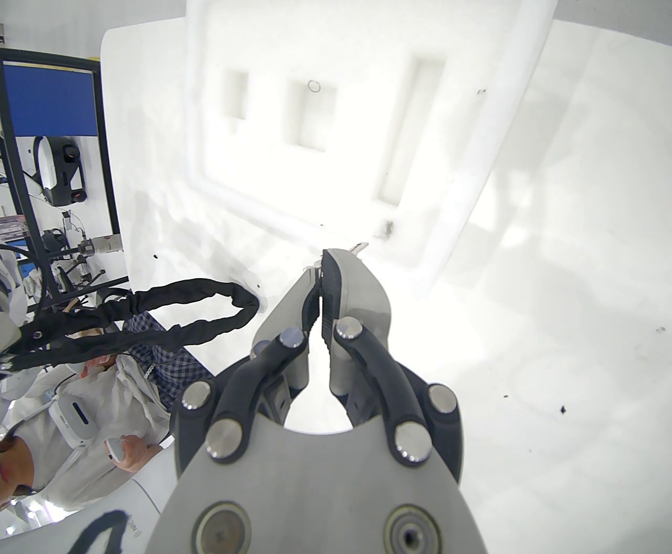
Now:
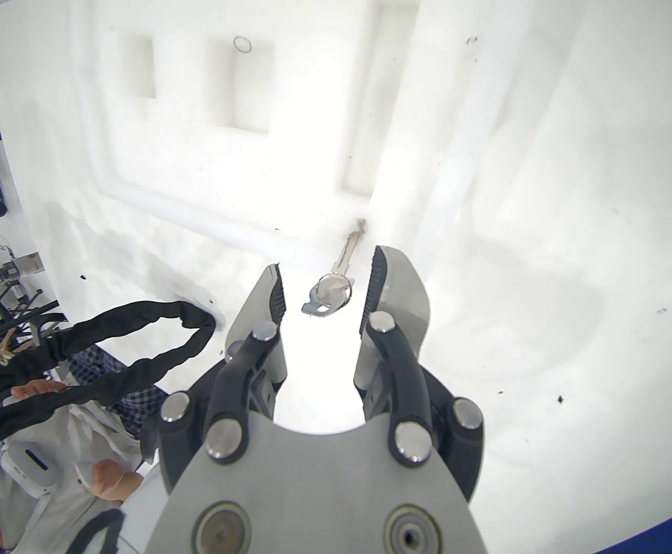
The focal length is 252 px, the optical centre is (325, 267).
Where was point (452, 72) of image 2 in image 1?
[466, 114]
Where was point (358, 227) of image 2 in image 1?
[386, 228]
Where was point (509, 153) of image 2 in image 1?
[517, 177]
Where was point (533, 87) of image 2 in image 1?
[539, 125]
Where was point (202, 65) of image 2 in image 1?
[282, 98]
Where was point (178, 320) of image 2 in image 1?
[229, 298]
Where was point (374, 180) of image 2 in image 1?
[402, 191]
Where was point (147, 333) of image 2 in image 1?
[199, 308]
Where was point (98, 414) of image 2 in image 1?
[140, 382]
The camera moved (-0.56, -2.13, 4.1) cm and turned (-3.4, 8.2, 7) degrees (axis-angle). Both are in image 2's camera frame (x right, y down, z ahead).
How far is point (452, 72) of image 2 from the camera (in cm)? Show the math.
In image 1: (466, 114)
Lens distortion: too large to triangulate
Estimated depth ≈ 10.5 cm
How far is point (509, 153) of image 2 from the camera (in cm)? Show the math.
In image 1: (517, 177)
Lens distortion: too large to triangulate
Estimated depth ≈ 13.4 cm
